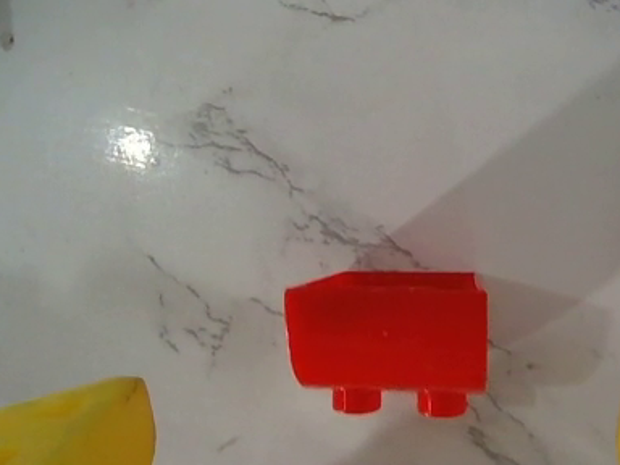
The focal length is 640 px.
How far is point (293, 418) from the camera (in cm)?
14.4
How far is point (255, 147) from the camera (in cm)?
15.2
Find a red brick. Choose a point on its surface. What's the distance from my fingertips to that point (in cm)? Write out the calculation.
Where the fingertips would meet: at (386, 415), depth ≈ 9.3 cm
Red brick: at (386, 335), depth ≈ 9.9 cm
Forward = object depth − fingertip depth = 9.9 − 9.3 = 0.6 cm
Right of the fingertips ≈ 0.0 cm
Down from the fingertips ≈ -1.0 cm
Total distance = √(forward² + right² + down²) = √(0.6² + 0.0² + (-1.0)²) = 1.2 cm
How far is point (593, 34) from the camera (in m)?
0.14
